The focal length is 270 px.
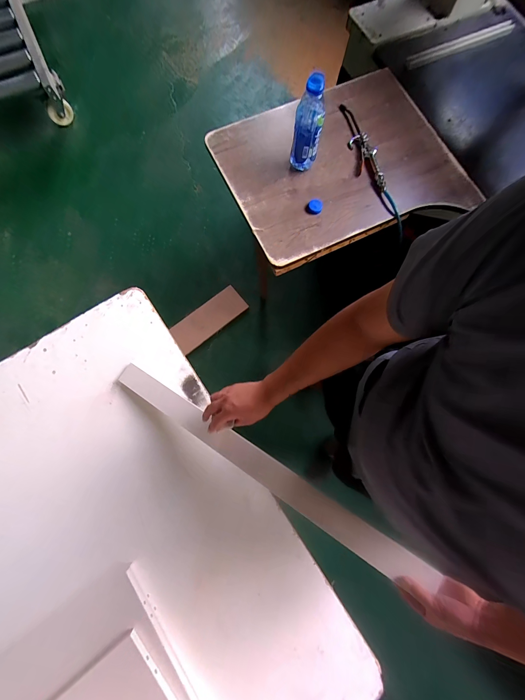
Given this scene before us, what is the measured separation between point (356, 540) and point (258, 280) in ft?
3.973

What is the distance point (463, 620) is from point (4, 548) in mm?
1018

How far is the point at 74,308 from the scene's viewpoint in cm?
141.5

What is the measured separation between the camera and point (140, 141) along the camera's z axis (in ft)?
5.494

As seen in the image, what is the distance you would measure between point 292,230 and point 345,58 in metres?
0.796

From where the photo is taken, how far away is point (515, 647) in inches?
16.28

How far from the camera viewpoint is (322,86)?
59.3 cm

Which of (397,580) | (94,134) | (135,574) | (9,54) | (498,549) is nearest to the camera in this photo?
(498,549)

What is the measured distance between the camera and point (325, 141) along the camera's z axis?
0.779 metres

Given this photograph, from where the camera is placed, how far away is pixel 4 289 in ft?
5.002

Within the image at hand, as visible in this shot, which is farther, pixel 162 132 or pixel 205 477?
pixel 162 132

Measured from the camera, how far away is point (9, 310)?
1525 millimetres

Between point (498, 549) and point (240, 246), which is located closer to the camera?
point (498, 549)

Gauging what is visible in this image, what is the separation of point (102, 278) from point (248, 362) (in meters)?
0.854

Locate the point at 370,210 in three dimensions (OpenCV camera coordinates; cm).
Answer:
(29.7, -38.2, 75.5)

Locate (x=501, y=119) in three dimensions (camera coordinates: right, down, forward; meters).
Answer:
(0.659, -0.637, 0.759)

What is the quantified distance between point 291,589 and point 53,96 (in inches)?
97.12

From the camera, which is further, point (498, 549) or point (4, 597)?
point (4, 597)

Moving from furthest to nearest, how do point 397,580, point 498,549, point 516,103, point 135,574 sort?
point 516,103
point 135,574
point 397,580
point 498,549

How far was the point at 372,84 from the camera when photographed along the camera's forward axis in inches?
31.24

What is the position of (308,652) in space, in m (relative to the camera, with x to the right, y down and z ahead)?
(0.110, 0.718, 0.653)

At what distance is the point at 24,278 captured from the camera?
1543mm

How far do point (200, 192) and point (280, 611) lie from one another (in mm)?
1980
